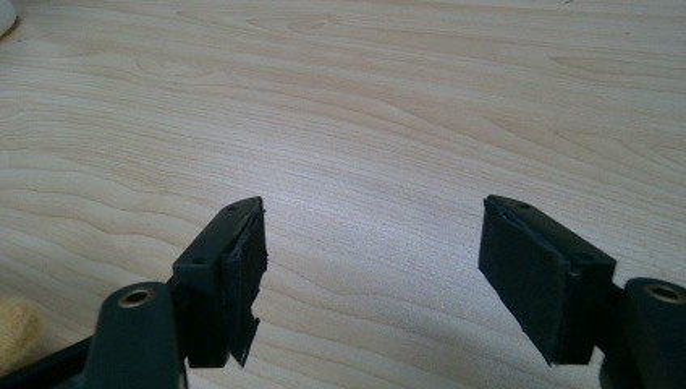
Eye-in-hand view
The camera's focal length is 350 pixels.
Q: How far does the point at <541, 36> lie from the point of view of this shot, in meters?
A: 0.217 meters
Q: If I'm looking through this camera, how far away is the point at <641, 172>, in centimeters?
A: 16.1 centimeters
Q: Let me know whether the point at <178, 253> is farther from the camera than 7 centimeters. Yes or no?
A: Yes
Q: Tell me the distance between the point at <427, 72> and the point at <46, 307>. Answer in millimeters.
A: 240 millimeters
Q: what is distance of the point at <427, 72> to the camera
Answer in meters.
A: 0.216 meters
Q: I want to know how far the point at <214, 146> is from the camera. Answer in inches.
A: 8.3 inches
